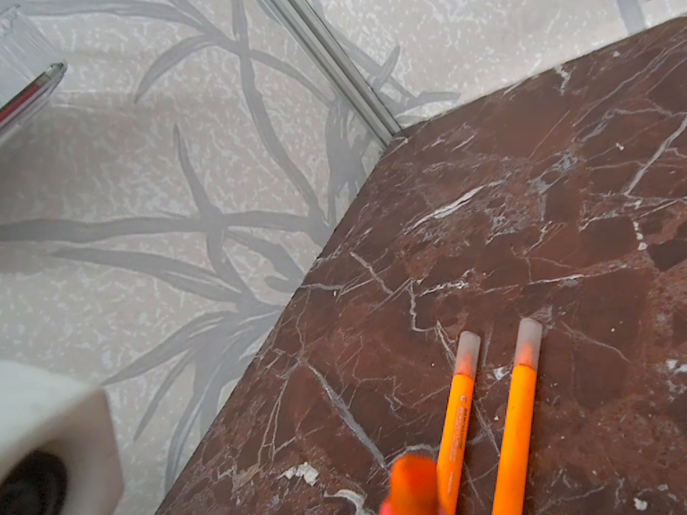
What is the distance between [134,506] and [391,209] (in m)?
0.447

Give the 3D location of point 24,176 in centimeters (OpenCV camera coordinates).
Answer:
(-32.8, -7.6, 58.3)

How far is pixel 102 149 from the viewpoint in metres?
0.625

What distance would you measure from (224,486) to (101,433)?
0.446 m

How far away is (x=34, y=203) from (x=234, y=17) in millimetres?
333

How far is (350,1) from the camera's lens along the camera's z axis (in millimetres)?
704

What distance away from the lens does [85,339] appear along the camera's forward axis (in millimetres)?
599

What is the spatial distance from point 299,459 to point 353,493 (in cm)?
8.4

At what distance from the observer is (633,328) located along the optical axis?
0.278 meters

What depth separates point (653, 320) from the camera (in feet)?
0.889

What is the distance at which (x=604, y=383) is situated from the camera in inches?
10.59

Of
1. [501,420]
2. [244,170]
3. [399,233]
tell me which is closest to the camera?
[501,420]

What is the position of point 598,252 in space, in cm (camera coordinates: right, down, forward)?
(17.8, -0.3, 33.6)

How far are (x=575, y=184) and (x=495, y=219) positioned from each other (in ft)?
0.248

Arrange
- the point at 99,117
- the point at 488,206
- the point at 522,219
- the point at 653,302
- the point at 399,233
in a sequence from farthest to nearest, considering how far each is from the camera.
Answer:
the point at 99,117, the point at 399,233, the point at 488,206, the point at 522,219, the point at 653,302

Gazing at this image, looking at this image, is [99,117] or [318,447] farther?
[99,117]

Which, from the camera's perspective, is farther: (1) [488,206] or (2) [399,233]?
(2) [399,233]

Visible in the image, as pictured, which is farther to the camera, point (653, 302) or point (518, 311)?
point (518, 311)

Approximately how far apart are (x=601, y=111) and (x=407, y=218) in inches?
8.84

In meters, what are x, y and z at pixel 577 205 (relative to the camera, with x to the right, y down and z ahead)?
(0.184, -0.037, 0.383)

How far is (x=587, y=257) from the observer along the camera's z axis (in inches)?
13.40

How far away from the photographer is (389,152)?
2.471 feet

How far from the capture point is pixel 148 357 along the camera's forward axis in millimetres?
632
